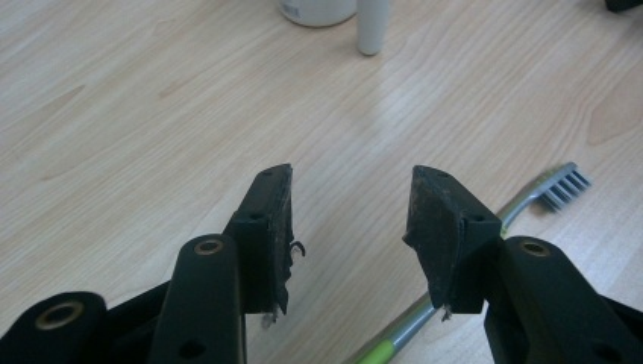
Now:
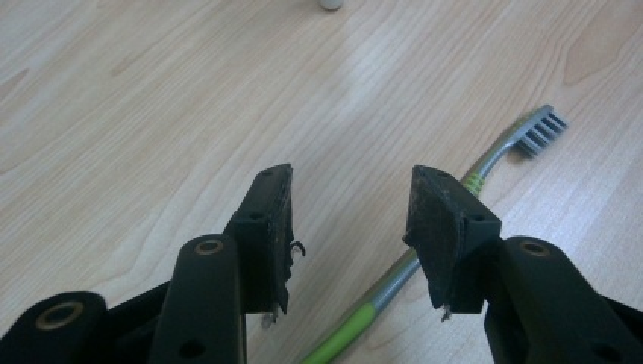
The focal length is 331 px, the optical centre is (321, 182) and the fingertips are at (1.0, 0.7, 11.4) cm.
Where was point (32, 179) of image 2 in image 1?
[75, 187]
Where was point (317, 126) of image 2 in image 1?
[348, 162]
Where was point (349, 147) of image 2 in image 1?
[377, 185]
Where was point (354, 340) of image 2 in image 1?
out of view
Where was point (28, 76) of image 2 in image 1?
[83, 92]
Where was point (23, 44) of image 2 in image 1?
[83, 63]
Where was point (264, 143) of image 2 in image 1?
[296, 174]
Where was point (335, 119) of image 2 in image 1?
[366, 157]
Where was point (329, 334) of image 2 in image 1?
out of view
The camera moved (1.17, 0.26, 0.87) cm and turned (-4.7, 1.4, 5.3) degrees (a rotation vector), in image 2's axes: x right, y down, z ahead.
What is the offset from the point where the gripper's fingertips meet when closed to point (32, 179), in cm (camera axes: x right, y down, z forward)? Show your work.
Same point in image 1: (75, 187)
Lens distortion: small
Without the rotation = (75, 187) rotated by (4.7, -1.4, -5.3) degrees = (63, 183)
Disparity in x = 63 - 32 = 31 px
Pixels from centre = 63 - 321 = -258 px
Depth = (focal length × move right - pixels from centre × move ahead) / disparity = (331 × 1.17 - (-258) × 0.87) / 31 = (387.27 - (-224.46)) / 31 = 611.73 / 31 = 19.7 cm
Right of the camera ≈ -17.4 cm
Down from the camera ≈ -0.2 cm
Offset = (right, down, depth) - fingertips = (-17.4, -0.2, 19.7) - (1.0, 0.7, 11.4) = (-18.4, -0.9, 8.3) cm
Between the fingers? no
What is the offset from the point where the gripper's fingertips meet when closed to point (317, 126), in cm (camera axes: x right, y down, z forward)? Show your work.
Same point in image 1: (348, 162)
Lens distortion: small
Without the rotation = (348, 162) rotated by (4.7, -1.4, -5.3) degrees = (337, 133)
Disparity in x = 337 - 317 = 20 px
Pixels from centre = 337 - 321 = 16 px
Depth = (focal length × move right - pixels from centre × move ahead) / disparity = (331 × 1.17 - 16 × 0.87) / 20 = (387.27 - 13.92) / 20 = 373.35 / 20 = 18.7 cm
Right of the camera = (x - centre x) × depth / focal length = (317 - 321) × 18.7 / 331 = -0.2 cm
Down from the camera = (y - centre y) × depth / focal length = (126 - 182) × 18.7 / 331 = -3.2 cm
Offset = (right, down, depth) - fingertips = (-0.2, -3.2, 18.7) - (1.0, 0.7, 11.4) = (-1.2, -3.9, 7.3) cm
Between the fingers? no
